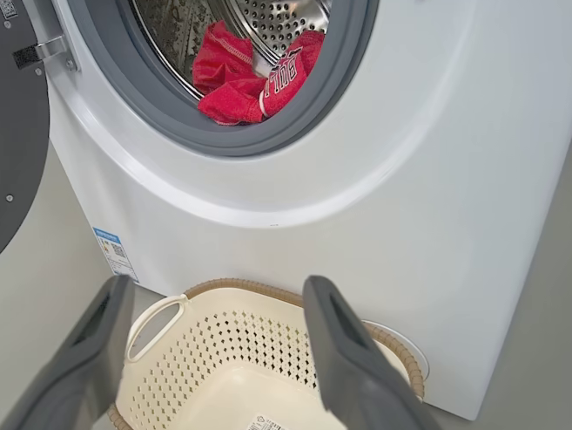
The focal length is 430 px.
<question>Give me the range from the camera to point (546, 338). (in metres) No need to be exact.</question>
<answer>0.61 m</answer>
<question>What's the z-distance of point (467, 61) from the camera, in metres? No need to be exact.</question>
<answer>0.30 m</answer>
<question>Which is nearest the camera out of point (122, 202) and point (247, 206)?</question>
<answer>point (247, 206)</answer>
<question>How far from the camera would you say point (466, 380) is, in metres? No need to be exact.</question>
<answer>0.46 m</answer>
